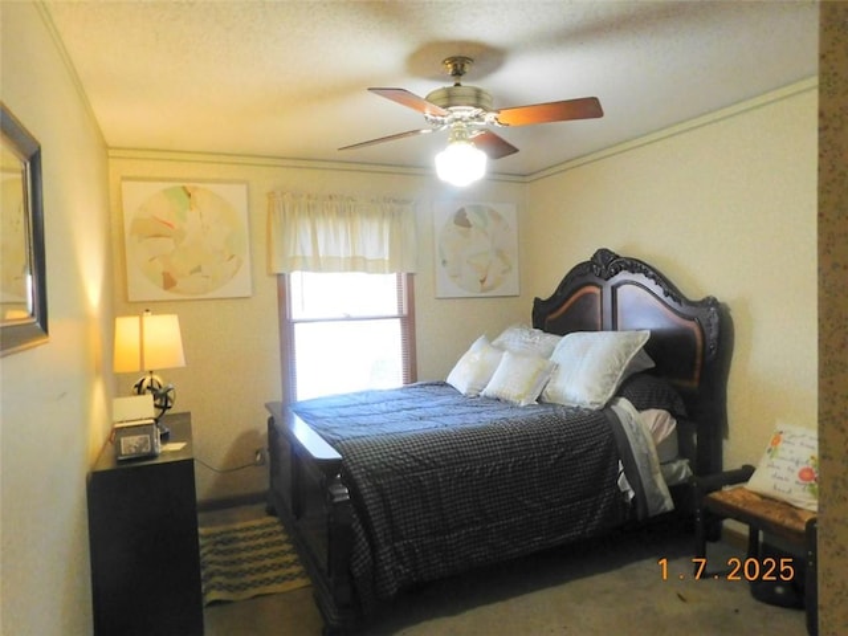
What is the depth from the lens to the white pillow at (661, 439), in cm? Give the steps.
Edges: (652, 408), (673, 461)
Actual size parallel to the image plane ≈ 30.9 cm
Size in the image = √((673 - 652)² + (461 - 408)²) = 57 px
Focal length ≈ 540 px
Distance = focal length · actual size / size in the image = 540 · 30.9 / 57 = 292.7 cm
